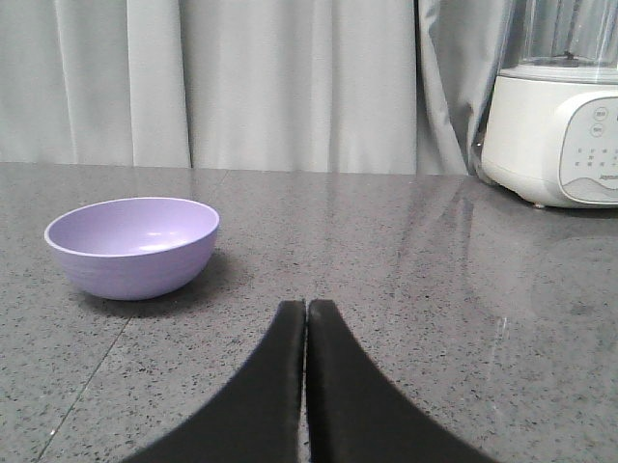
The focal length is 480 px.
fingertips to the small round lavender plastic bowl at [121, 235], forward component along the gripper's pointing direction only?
The small round lavender plastic bowl at [121, 235] is 30.7 cm ahead.
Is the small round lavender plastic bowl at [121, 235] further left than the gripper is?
Yes.
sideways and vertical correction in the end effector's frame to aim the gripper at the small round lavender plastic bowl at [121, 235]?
The in-plane displacement from the gripper axis to the small round lavender plastic bowl at [121, 235] amounts to 16.9 cm to the left and 10.4 cm down.
